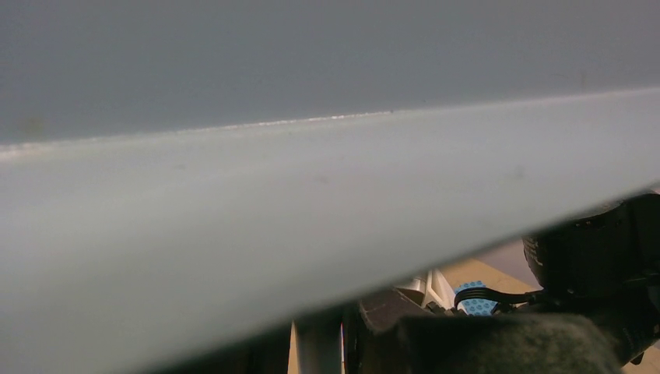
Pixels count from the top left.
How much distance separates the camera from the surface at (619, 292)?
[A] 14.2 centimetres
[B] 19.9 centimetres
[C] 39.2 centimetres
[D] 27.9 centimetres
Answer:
[B] 19.9 centimetres
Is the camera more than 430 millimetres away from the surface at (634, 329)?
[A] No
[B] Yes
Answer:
[A] No
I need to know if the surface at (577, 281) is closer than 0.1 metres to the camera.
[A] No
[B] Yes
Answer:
[A] No
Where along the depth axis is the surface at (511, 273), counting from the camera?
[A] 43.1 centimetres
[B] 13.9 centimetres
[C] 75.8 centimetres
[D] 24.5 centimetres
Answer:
[C] 75.8 centimetres
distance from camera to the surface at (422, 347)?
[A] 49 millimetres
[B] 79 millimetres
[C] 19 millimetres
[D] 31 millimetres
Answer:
[D] 31 millimetres
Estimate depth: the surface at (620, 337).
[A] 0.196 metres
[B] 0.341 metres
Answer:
[A] 0.196 metres
